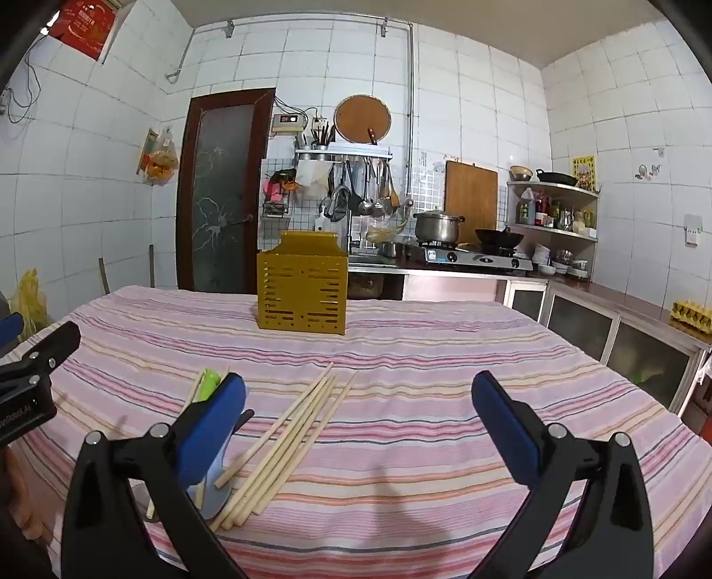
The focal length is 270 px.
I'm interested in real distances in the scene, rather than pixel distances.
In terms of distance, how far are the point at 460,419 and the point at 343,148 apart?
1.66 m

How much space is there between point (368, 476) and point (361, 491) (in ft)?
0.06

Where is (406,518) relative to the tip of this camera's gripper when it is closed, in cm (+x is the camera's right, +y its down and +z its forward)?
(3.3, 11.5, 0.7)

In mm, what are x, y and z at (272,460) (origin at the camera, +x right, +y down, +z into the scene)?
(-67, 134, 182)

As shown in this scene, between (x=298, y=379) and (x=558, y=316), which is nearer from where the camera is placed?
(x=298, y=379)

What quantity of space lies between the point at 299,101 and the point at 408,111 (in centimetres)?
74.3

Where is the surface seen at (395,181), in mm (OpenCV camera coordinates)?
(248, -719, 1663)

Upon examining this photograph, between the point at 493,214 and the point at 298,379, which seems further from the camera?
the point at 493,214

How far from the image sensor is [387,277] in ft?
4.35

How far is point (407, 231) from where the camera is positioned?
5.695 feet

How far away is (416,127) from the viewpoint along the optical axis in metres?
1.59

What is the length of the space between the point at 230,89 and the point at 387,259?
1.63 meters

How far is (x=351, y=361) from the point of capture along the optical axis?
1.185 ft

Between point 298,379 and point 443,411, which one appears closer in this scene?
point 443,411

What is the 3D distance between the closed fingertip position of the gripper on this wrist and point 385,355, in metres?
0.26

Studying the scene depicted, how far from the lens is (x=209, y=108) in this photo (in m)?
1.40

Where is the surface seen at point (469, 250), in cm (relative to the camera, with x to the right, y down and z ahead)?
(65.8, -25.0, 150.3)

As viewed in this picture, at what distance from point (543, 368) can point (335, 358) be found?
0.31 metres

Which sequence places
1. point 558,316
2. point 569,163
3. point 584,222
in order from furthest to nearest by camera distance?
point 569,163, point 584,222, point 558,316

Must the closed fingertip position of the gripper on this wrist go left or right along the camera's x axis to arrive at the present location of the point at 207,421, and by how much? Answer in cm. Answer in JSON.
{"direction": "left", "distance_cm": 4.7}

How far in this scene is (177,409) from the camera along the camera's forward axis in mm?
218

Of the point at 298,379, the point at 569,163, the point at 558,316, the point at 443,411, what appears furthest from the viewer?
the point at 569,163

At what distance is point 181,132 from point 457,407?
7.139 feet

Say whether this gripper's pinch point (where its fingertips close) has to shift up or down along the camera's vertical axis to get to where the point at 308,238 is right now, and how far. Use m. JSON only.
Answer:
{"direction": "up", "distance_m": 0.137}

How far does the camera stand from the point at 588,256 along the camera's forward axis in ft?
4.68

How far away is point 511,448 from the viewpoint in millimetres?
67

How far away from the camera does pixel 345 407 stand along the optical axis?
265 mm
